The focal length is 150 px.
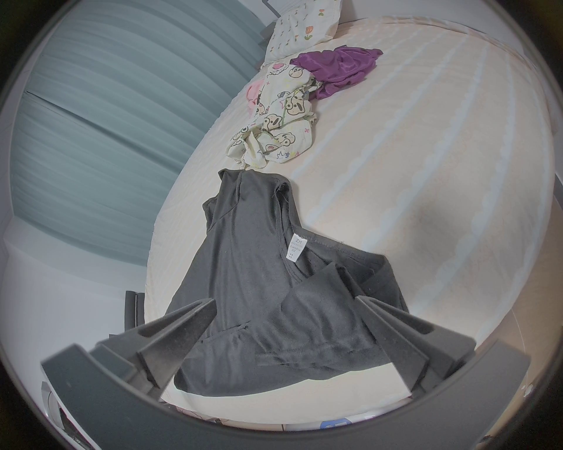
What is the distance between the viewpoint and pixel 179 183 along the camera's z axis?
925mm

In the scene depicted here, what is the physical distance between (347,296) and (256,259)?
0.145 m

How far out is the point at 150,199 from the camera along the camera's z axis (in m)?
1.353

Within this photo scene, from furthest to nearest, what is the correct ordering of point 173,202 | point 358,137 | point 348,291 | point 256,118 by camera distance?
point 173,202
point 256,118
point 358,137
point 348,291

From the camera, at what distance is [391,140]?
0.156m

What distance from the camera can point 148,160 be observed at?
3.584 feet

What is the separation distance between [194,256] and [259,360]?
1.050ft

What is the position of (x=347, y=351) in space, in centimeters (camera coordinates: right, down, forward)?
(6.3, 12.2, 11.2)

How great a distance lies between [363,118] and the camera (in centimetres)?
19.1

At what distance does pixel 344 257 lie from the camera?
0.153 m

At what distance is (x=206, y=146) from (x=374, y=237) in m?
0.930

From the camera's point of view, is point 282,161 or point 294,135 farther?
point 282,161

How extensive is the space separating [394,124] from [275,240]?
24.1 centimetres

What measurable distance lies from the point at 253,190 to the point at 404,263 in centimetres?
25.3

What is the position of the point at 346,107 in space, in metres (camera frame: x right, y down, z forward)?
(0.119, -0.213, 0.220)

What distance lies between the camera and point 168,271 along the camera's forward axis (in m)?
0.508

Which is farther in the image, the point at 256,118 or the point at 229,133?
the point at 229,133

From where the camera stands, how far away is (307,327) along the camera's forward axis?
0.144 meters

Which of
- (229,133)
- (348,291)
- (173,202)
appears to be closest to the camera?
(348,291)

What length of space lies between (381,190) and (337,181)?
0.059 m

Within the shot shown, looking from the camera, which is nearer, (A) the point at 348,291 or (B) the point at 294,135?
(A) the point at 348,291

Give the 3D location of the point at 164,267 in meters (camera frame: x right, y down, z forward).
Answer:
(-0.525, 0.191, 0.565)

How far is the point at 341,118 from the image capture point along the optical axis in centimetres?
21.9
